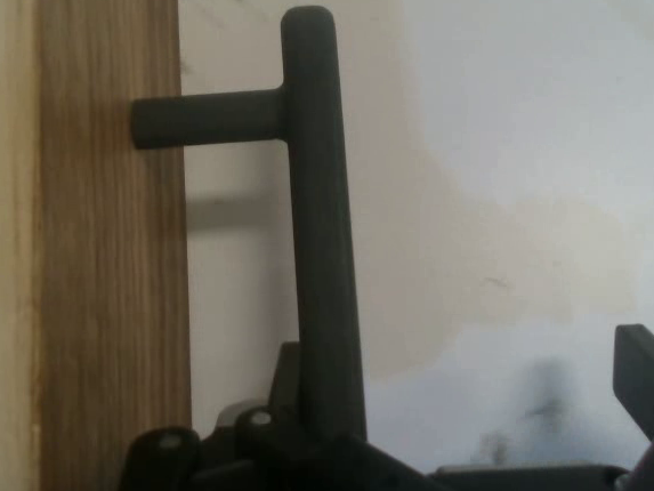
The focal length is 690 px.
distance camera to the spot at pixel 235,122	175 millimetres
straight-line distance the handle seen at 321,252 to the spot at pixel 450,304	89 millimetres
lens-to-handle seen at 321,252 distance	160 millimetres
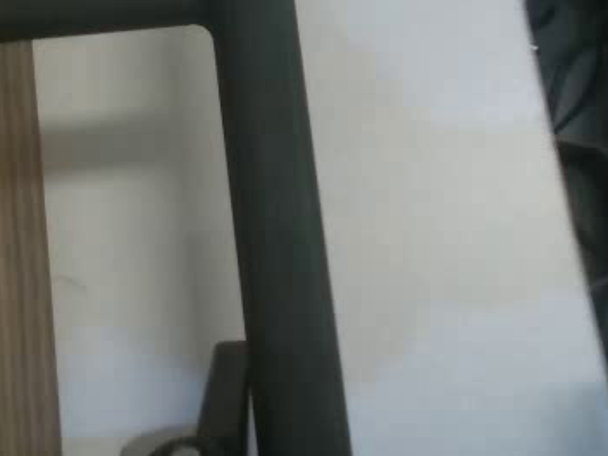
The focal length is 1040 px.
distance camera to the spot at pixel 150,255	242 millimetres
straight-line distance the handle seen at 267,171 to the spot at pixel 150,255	90 millimetres
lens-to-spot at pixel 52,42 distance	251 millimetres
